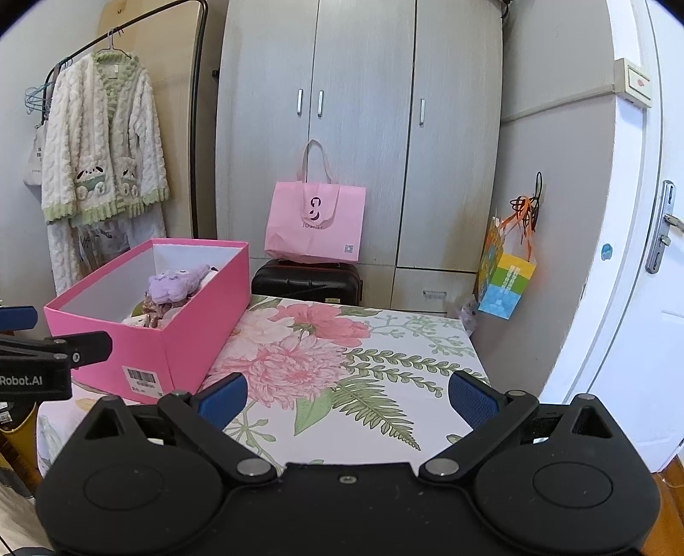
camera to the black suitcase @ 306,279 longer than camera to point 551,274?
Yes
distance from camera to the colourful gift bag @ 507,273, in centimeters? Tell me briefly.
76.3 cm from the camera.
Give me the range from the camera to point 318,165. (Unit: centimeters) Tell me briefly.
Somewhere near 104.1 cm.
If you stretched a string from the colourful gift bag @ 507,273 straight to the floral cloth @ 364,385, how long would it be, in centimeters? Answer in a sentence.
It's about 57.9 cm.
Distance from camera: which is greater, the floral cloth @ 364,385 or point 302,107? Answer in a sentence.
That's point 302,107.
